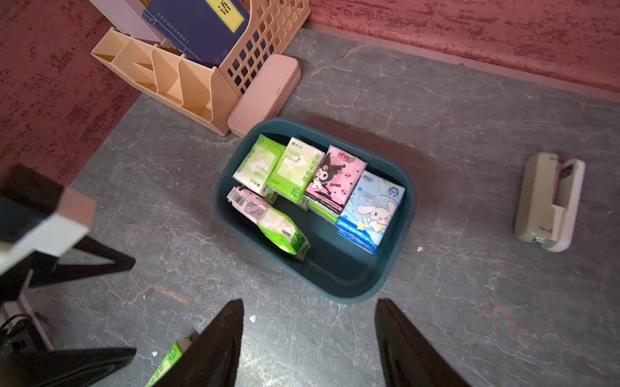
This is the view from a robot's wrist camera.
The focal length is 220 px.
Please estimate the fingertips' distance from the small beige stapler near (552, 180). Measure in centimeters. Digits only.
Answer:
32.1
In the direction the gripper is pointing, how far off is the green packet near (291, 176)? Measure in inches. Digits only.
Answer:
8.0
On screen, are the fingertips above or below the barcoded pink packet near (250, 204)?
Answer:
below
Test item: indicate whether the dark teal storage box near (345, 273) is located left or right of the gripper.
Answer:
right
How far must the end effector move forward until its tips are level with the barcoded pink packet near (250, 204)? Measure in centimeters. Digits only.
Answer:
19.0
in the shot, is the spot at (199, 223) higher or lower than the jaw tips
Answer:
higher
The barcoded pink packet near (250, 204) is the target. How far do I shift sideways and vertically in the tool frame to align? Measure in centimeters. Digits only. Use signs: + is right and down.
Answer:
(-7.7, 6.0)
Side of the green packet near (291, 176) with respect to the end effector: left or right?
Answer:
left
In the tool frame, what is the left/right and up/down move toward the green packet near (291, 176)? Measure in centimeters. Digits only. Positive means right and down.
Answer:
(-2.1, 2.6)
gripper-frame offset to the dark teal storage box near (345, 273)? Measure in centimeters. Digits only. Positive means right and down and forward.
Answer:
(5.1, 13.4, 15.0)
